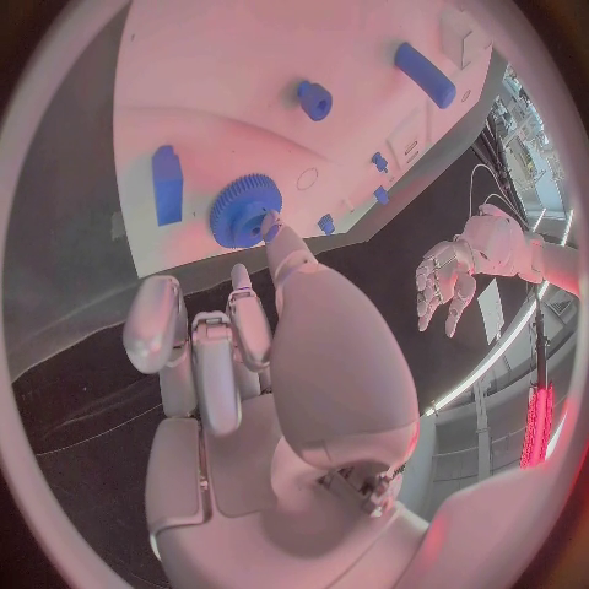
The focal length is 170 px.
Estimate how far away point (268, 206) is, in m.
0.123
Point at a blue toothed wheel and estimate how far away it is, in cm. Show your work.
Position in the image: (238, 214)
Endpoints: (222, 244), (266, 176)
Span in pixels = √((266 − 222)² + (244 − 176)²) = 81 px
Physical span ≈ 5.6 cm
Depth = focal length × physical span / span in pixels = 170 × 5.6 / 81 = 11.8 cm
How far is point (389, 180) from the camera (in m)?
0.244
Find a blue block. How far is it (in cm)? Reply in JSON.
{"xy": [166, 171], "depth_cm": 5.1}
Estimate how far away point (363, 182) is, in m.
0.205
